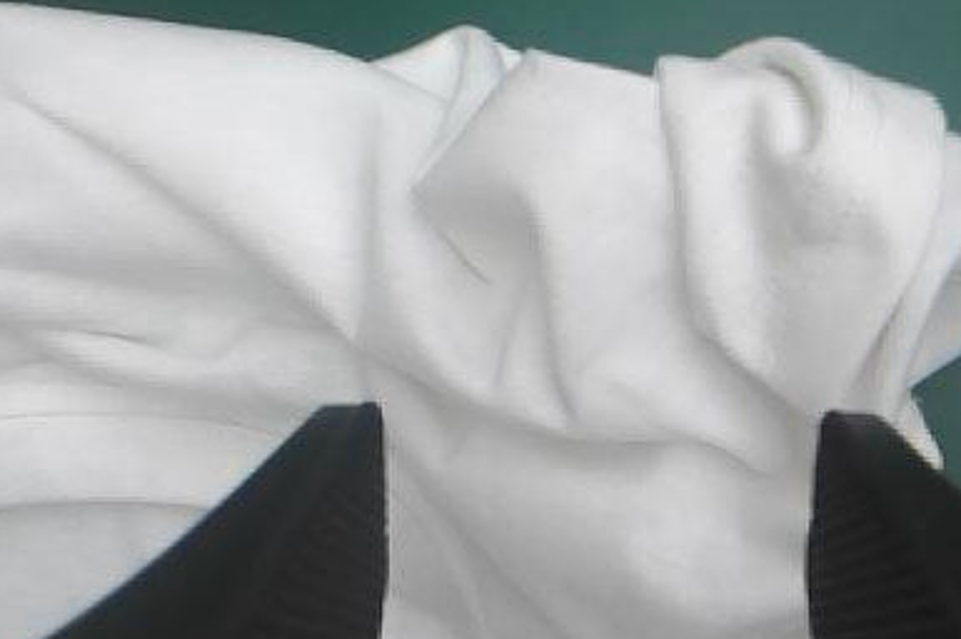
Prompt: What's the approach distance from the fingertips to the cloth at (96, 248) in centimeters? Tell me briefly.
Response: 14 centimetres from the fingertips.

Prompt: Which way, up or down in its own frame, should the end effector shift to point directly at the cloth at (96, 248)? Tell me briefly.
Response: You'd move down.

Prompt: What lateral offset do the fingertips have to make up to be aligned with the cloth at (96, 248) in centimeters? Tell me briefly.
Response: 10 centimetres to the left or so.

